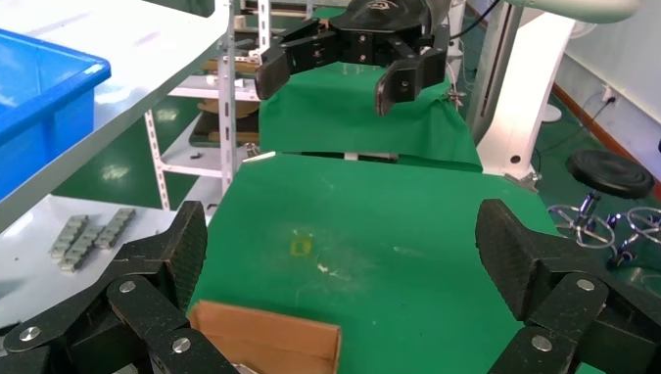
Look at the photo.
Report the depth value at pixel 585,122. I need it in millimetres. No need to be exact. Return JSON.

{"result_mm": 3062}

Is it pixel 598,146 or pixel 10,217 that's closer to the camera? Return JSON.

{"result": "pixel 10,217"}

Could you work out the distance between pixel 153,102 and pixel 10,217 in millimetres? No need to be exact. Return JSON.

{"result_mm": 212}

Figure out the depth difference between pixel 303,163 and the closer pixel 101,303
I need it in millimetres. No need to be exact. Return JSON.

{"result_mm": 778}

